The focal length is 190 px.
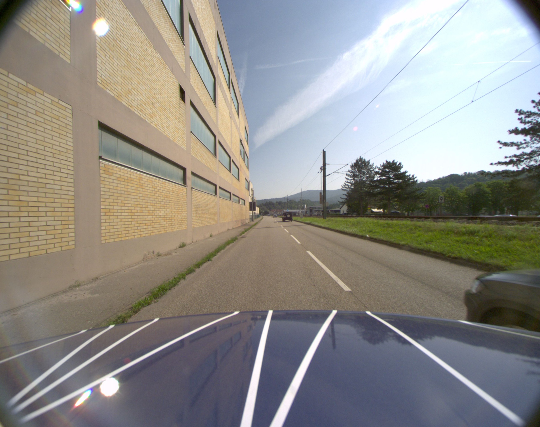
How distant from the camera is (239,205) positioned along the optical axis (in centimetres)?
2426

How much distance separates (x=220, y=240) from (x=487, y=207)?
92474 millimetres

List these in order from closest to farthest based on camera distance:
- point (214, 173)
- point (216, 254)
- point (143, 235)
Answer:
point (143, 235) → point (216, 254) → point (214, 173)

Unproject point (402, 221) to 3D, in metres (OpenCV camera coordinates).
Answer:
(8.71, 0.38, 12.58)

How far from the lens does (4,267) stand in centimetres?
293

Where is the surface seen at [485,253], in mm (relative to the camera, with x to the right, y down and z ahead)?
(6019, 1065, 5319)

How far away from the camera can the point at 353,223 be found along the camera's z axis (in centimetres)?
1509

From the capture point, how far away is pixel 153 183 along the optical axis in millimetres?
6714

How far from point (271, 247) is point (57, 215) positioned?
24.1ft

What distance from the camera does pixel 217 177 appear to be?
14544 mm

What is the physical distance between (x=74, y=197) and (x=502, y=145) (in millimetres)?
32276

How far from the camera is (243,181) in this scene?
2777 centimetres

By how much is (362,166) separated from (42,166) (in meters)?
55.3

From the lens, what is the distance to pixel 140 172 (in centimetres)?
612

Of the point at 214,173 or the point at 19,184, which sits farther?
the point at 214,173

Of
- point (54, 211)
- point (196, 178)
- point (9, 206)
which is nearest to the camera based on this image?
point (9, 206)

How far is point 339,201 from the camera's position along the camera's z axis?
55.2m

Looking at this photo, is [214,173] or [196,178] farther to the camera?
[214,173]

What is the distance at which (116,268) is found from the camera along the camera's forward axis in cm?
505

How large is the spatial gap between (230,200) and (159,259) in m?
13.3

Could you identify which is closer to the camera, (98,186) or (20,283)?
(20,283)

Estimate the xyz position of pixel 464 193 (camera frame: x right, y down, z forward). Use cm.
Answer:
(6197, -717, 6062)

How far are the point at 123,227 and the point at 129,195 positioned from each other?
949 millimetres
